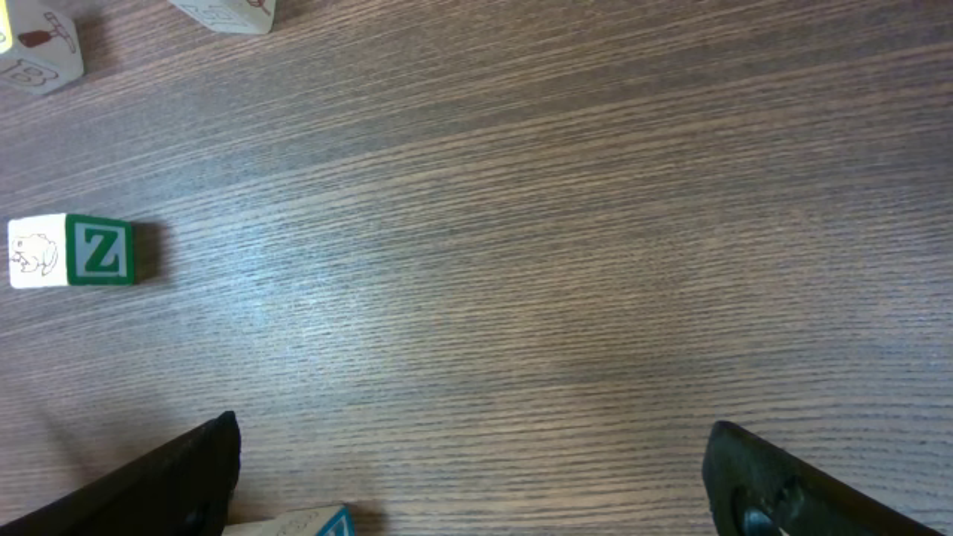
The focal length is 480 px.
The lateral move that lines the hand up with the green-faced cube at (70, 247) is 16.3 centimetres left.
The fingertips would draw even with the green-faced cube at (70, 247) after a forward move of 10.7 centimetres.
